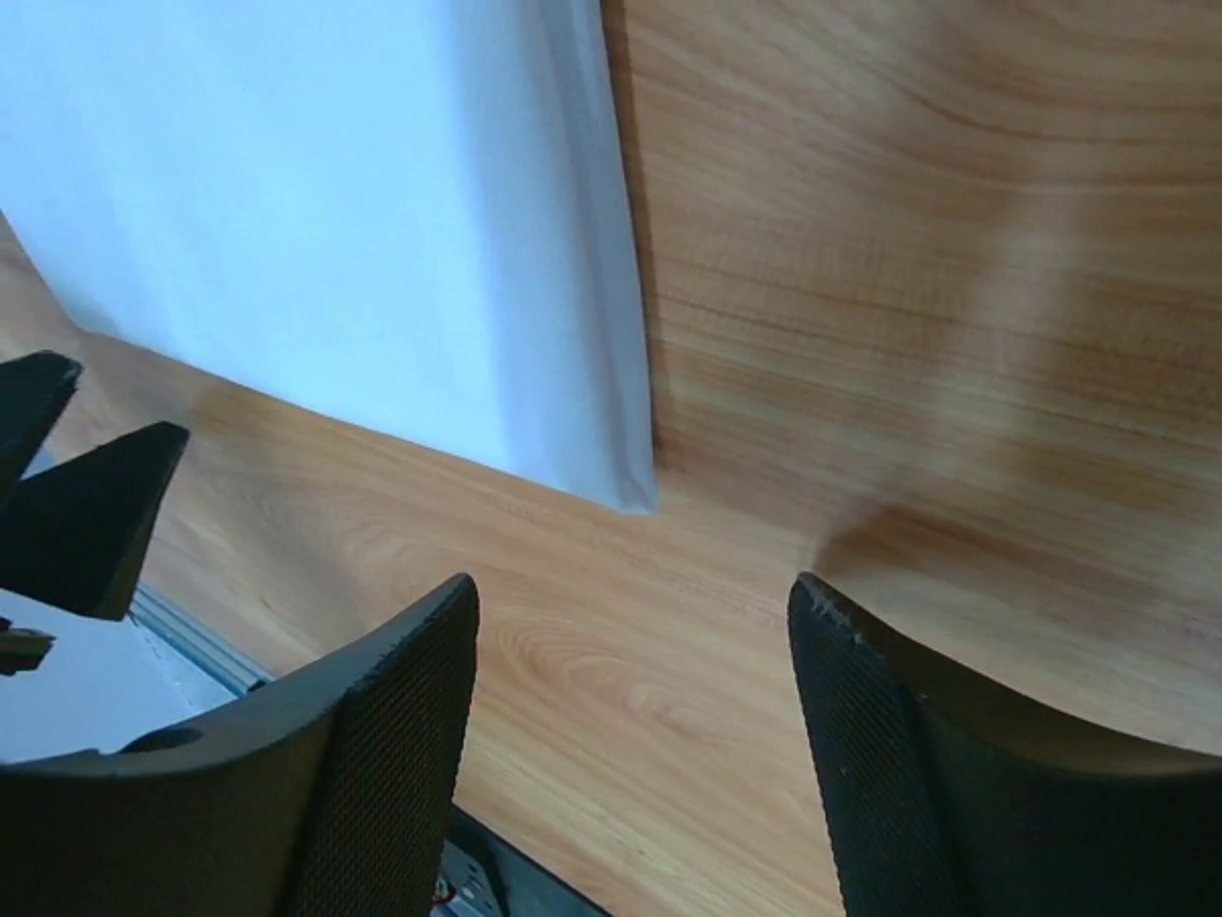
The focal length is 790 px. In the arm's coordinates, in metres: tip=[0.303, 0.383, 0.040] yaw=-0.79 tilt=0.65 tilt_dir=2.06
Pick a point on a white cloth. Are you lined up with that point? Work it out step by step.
White cloth: pixel (346, 204)
Spot straight below the gripper: (698, 529)
Offset right in the picture ≈ -0.074 m
Offset up in the picture ≈ 0.056 m
Picture right, in the arm's axes = (cos(yaw), sin(yaw)) = (cos(-0.79), sin(-0.79)) = (0.704, -0.710)
Picture up, in the arm's axes = (-sin(yaw), cos(yaw)) = (0.710, 0.704)
Move = offset right × picture right + offset up × picture up = -0.074 × (0.704, -0.710) + 0.056 × (0.710, 0.704) = (-0.012, 0.092) m
New position = tip + move = (0.303, 0.383) + (-0.012, 0.092) = (0.291, 0.475) m
Distance to move = √((-0.012)² + 0.092²) = 0.093 m
Lined up (within 0.02 m)? 0.093 ≥ 0.02, so no
